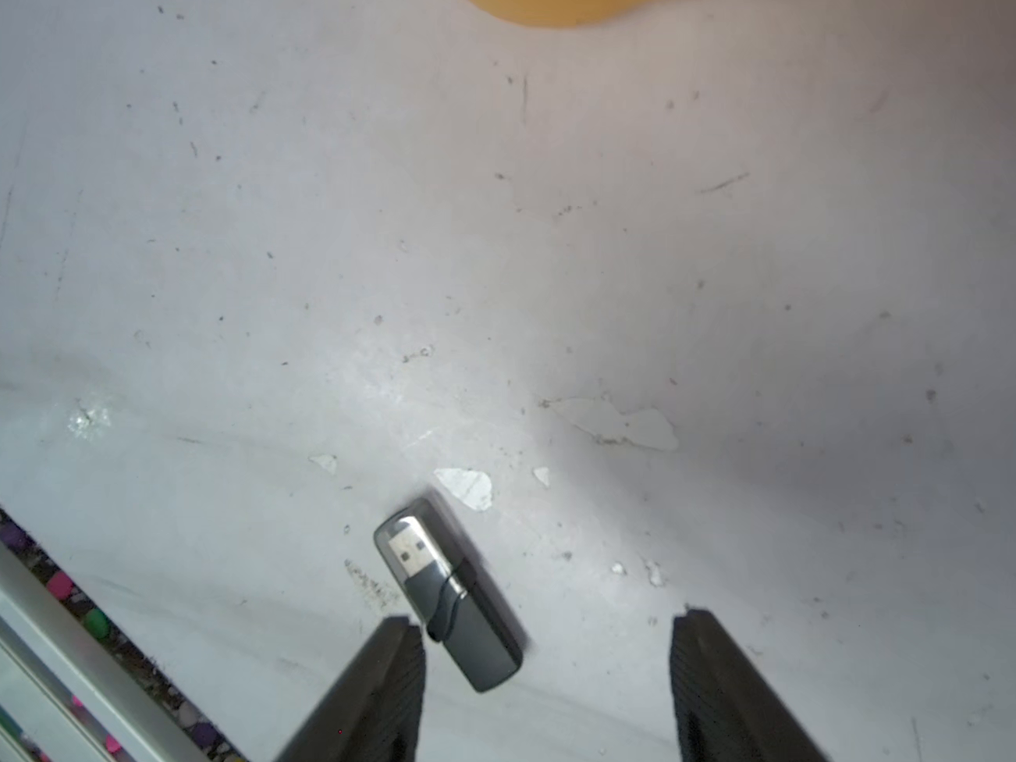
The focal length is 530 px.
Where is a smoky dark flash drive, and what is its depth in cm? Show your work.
Location: (428, 562)
Endpoints: (400, 511), (499, 683)
Span in the image = √((499 − 400)² + (683 − 511)²) = 198 px
Real span ≈ 5.4 cm
Distance from the camera = focal length × real span ÷ span in the image = 530 × 5.4 ÷ 198 = 14.5 cm
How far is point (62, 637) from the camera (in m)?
0.194
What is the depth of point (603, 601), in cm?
14.9
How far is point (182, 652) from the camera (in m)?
0.180
